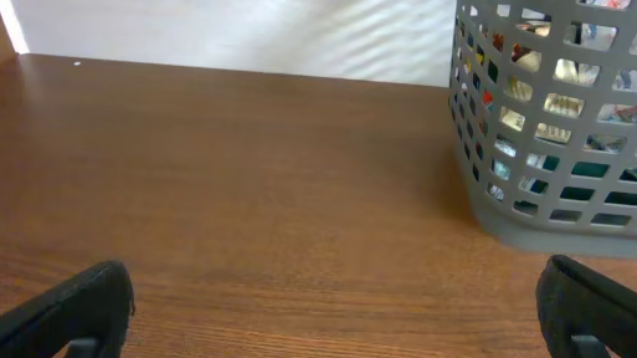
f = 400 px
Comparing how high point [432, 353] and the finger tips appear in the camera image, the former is lower.
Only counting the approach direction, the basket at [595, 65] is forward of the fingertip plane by 15.2 centimeters.
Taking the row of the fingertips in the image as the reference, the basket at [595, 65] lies above it.
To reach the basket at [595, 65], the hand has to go right.
